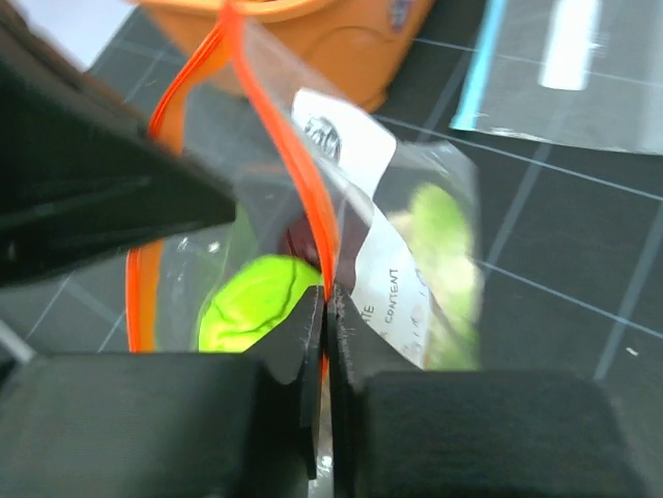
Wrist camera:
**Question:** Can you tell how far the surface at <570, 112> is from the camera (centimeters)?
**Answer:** I'd say 37.2 centimeters.

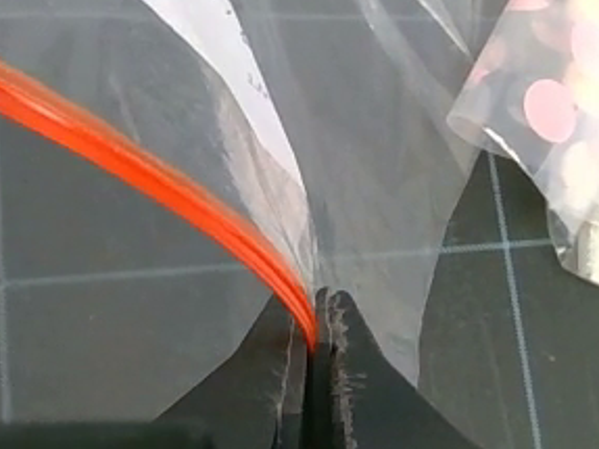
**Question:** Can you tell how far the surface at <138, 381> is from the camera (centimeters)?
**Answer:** I'd say 30.7 centimeters.

